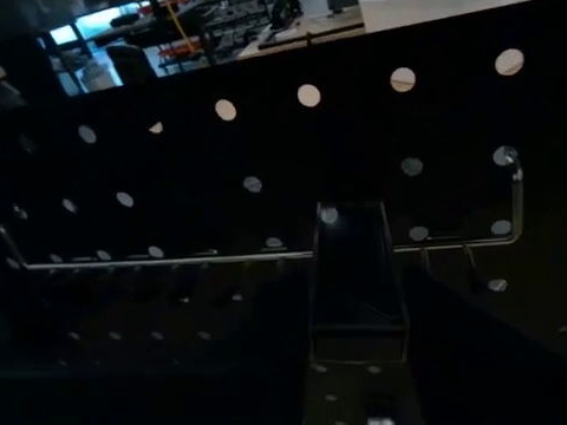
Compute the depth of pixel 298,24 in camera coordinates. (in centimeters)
Roughly 218.0 cm.
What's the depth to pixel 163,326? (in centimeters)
I'd say 23.2 cm.
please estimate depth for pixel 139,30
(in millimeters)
Somewhere near 2350 mm.
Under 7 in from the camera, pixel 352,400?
nope
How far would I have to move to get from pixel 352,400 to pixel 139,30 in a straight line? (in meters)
approx 2.593 m
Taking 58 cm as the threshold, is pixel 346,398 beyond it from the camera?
nope
